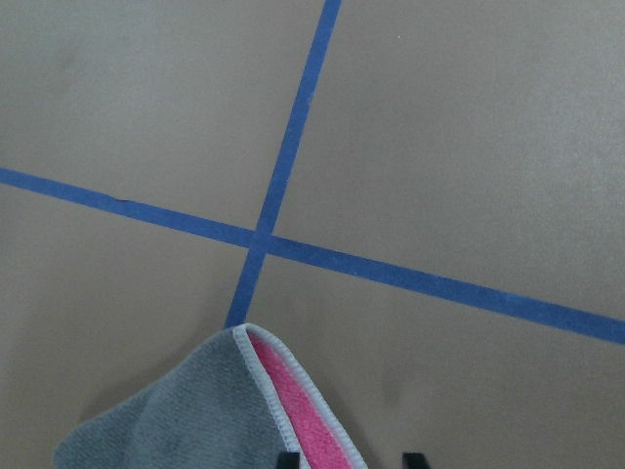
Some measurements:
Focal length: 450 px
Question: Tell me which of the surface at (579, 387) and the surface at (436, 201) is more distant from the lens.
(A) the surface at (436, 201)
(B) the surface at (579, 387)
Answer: A

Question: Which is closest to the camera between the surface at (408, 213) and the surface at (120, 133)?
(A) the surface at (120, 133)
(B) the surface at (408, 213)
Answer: B

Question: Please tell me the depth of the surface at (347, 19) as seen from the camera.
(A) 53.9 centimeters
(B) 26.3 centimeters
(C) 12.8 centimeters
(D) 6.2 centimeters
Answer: B

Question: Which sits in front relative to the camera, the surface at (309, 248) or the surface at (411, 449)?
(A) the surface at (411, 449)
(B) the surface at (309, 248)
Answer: A

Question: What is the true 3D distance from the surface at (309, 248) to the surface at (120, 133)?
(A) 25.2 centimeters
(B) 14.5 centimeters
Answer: B

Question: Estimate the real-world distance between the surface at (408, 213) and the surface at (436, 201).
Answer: 1.4 centimeters

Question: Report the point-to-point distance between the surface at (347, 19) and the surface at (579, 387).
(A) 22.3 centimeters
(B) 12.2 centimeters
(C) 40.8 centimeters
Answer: A

